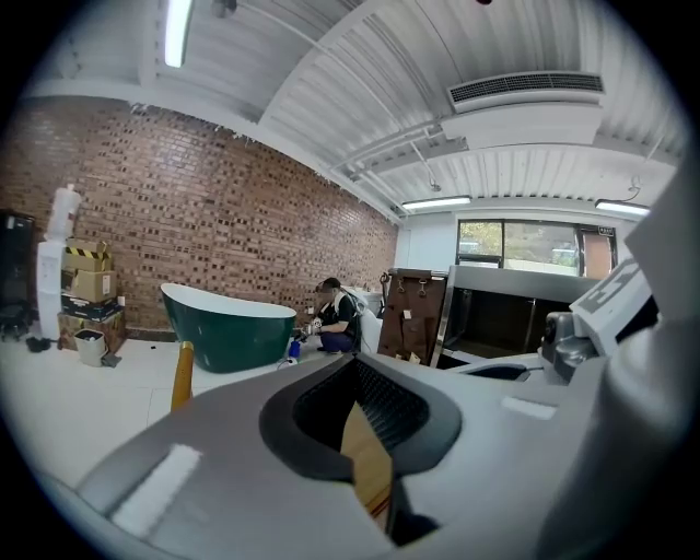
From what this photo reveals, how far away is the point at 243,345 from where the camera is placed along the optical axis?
1.162 metres

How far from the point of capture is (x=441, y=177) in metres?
2.371

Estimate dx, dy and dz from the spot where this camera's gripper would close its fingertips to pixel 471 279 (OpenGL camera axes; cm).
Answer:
(39.9, 4.2, -36.9)

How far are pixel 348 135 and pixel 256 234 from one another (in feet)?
5.893

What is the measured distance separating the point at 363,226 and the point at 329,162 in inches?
50.58

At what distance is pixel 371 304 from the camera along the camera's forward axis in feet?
9.011

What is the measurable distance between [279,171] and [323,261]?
55.28 inches

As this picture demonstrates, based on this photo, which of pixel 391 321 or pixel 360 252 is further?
pixel 360 252

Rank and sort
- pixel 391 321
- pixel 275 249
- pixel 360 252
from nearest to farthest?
pixel 391 321
pixel 275 249
pixel 360 252

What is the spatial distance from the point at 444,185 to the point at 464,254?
1.497m

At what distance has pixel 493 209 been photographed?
8.317ft

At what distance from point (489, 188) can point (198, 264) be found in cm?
441.3

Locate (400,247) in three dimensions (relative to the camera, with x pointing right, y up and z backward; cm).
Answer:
(123.4, 69.5, -391.0)

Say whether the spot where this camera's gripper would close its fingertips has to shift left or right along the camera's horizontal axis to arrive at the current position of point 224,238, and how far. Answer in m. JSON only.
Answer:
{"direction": "left", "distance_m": 1.367}

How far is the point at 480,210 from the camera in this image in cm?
276.5

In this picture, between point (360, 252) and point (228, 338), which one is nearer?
point (228, 338)

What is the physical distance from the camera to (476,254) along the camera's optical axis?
2943 millimetres

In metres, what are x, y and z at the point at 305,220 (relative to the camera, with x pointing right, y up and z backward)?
(-0.625, 0.778, -2.192)

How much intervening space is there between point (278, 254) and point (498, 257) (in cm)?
391.9

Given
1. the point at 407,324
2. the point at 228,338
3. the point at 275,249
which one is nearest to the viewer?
the point at 407,324

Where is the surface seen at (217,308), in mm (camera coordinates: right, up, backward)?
(-1186, -294, -1218)

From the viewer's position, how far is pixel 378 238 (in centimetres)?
341.8

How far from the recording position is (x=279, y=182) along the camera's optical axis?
1.841 meters

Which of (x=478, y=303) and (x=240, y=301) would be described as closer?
(x=478, y=303)

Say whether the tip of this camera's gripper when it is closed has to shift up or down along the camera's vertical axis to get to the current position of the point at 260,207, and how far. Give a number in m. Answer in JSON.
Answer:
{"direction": "up", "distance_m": 0.872}

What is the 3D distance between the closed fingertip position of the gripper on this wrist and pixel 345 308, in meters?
1.601

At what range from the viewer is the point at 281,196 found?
74.72 inches
